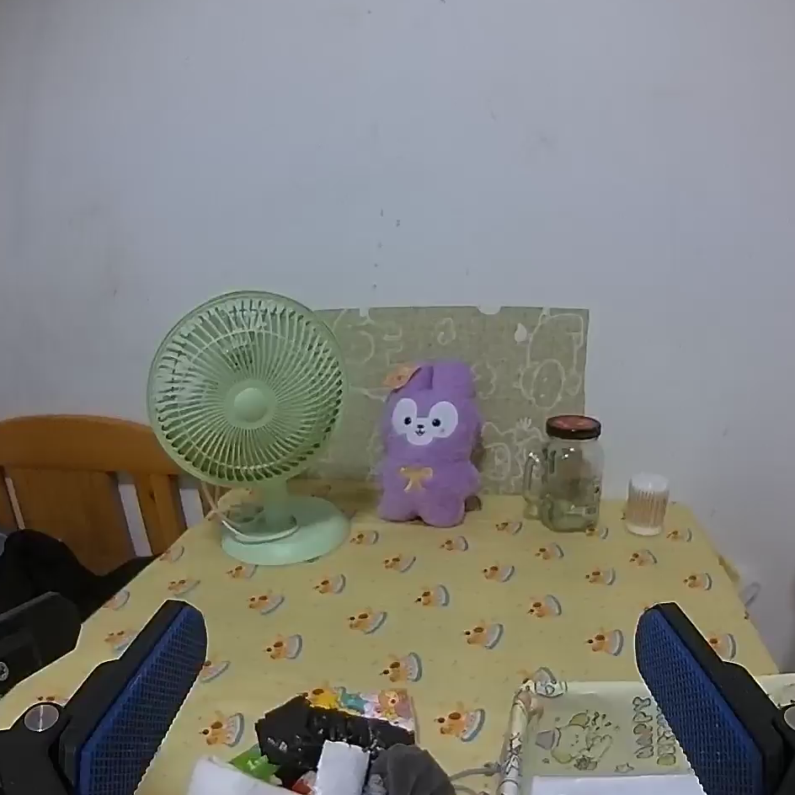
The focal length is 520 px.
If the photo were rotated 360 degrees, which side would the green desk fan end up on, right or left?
left
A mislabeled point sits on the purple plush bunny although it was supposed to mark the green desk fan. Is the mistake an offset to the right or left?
right
